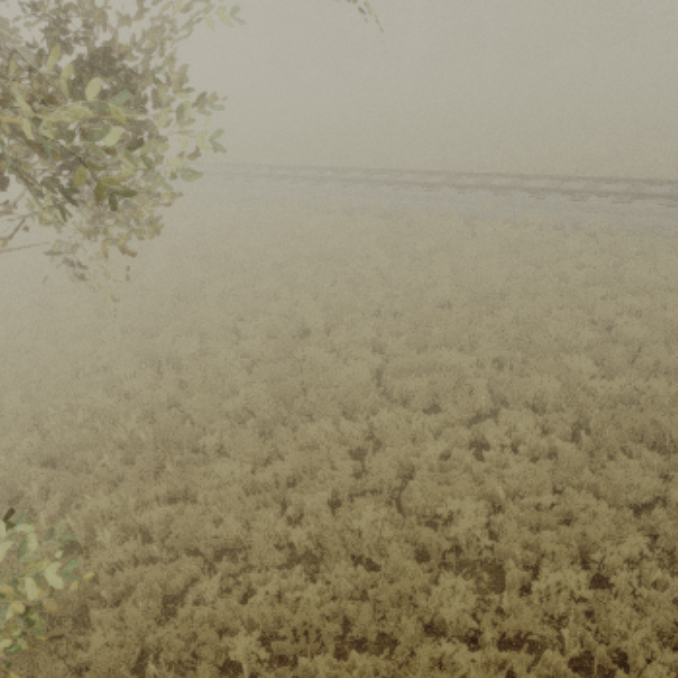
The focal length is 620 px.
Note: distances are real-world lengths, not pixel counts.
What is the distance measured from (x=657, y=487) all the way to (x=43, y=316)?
1465 centimetres

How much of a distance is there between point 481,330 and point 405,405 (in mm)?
3020

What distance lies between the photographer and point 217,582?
26.1ft

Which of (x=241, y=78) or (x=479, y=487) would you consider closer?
(x=479, y=487)

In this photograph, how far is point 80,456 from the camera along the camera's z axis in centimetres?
1064

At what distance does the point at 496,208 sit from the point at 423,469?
42.8 ft

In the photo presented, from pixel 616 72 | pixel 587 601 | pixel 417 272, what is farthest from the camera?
pixel 616 72

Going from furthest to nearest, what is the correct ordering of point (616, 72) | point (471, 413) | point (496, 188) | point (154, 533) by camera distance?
point (616, 72) → point (496, 188) → point (471, 413) → point (154, 533)

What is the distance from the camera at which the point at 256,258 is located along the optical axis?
61.7 ft

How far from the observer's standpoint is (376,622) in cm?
718

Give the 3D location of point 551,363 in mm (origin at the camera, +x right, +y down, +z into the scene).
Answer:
(3859, 516, 11892)

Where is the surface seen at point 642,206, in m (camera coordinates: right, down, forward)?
(8.59, -3.68, 19.19)

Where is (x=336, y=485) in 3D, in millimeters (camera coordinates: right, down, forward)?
(-77, 2328, 9581)

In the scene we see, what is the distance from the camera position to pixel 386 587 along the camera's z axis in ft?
24.6

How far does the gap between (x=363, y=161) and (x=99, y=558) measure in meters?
24.2

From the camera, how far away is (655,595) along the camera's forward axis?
7.51m

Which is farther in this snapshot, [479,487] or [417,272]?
[417,272]

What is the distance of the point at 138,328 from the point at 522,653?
459 inches

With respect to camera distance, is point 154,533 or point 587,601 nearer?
point 587,601

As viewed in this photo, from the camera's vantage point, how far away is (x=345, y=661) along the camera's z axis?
23.4 feet

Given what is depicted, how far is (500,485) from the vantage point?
9430 millimetres

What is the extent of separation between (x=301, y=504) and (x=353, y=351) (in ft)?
15.0
